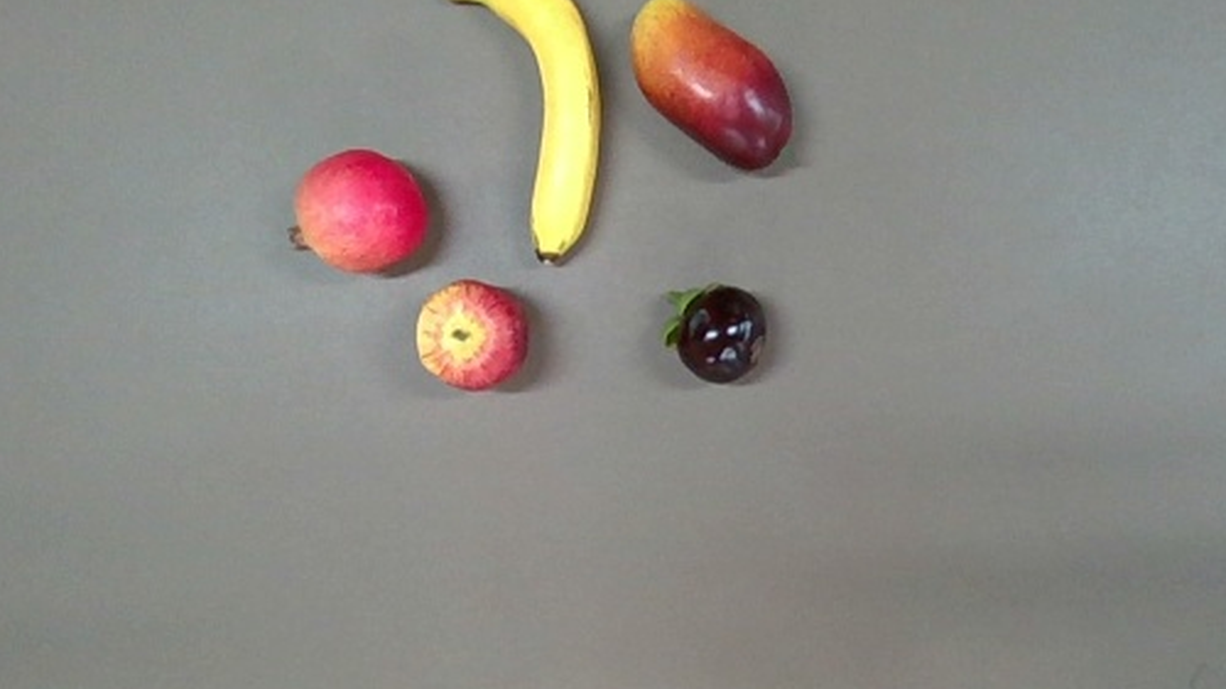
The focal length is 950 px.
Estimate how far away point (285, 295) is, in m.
0.66
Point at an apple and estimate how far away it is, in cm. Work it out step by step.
Pixel: (472, 337)
Edges: (415, 334), (528, 334)
Size in the image = 528 - 415 = 113 px
Physical size ≈ 6.9 cm
Distance = focal length × physical size / size in the image = 950 × 6.9 / 113 = 58.0 cm
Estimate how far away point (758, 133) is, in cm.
57.4
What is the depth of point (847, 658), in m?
0.67
